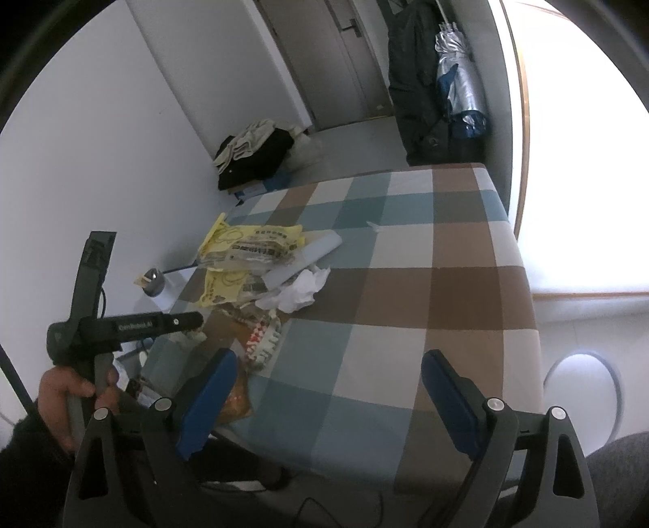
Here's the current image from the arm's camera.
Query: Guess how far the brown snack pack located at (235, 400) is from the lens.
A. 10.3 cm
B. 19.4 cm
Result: B.
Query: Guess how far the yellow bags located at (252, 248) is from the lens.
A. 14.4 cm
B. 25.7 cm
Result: B.
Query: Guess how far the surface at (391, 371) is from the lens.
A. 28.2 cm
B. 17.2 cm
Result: B.
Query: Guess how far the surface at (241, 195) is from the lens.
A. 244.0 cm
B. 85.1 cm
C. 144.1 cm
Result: C.
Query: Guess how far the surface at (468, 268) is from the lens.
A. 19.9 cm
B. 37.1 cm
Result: A.
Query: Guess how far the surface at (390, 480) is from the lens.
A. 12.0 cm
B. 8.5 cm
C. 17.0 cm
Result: A.
